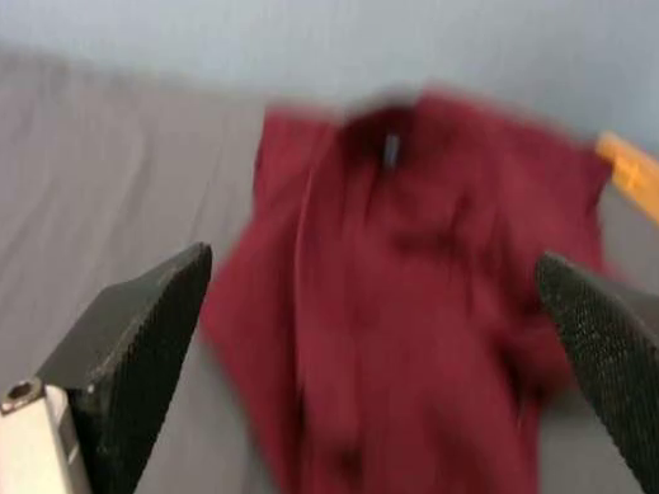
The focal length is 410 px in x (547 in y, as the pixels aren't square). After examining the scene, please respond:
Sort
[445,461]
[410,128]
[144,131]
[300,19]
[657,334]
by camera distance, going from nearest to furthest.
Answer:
1. [657,334]
2. [445,461]
3. [410,128]
4. [144,131]
5. [300,19]

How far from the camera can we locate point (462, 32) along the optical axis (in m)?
0.606

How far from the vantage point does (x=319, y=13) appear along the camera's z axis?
0.589 metres

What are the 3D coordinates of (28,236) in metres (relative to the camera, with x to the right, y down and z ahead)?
(-0.232, -0.006, 0.317)

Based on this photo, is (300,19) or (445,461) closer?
(445,461)

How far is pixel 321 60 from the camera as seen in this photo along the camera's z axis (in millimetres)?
616

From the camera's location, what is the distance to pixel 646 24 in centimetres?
60.8

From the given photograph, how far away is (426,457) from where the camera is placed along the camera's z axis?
21.8cm

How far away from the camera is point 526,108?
2.181 feet

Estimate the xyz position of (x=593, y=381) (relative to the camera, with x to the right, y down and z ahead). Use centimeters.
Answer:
(6.4, 2.4, 9.7)

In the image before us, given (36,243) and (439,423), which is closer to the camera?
(439,423)

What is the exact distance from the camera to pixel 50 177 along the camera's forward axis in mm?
364

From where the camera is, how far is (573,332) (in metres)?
0.105

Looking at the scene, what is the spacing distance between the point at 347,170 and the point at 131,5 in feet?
1.464

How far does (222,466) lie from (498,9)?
0.587m

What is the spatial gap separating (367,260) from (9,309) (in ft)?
0.795

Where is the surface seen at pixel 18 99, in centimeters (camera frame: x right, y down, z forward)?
(-32.9, -11.7, 44.0)

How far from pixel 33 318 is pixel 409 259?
10.15 inches

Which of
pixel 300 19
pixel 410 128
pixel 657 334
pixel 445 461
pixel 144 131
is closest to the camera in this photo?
pixel 657 334

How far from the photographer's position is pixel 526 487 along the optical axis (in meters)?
0.211

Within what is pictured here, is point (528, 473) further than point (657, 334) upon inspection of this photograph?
Yes

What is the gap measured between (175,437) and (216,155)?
240mm

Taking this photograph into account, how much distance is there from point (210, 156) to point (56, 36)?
35.0cm
